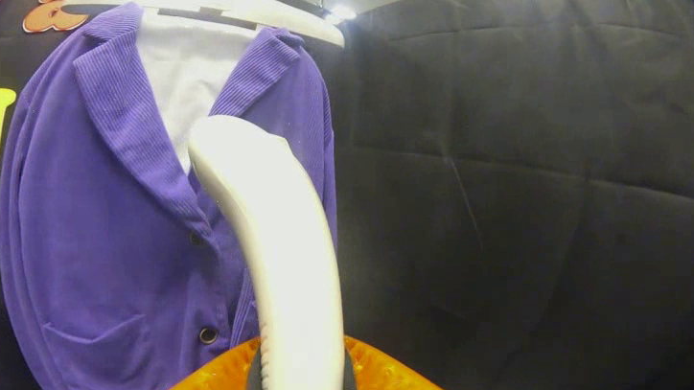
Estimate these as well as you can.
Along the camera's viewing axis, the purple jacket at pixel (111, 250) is 0.232 metres out.
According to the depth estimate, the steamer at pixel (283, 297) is 0.105 metres from the camera.
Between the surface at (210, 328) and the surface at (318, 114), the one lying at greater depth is the surface at (318, 114).
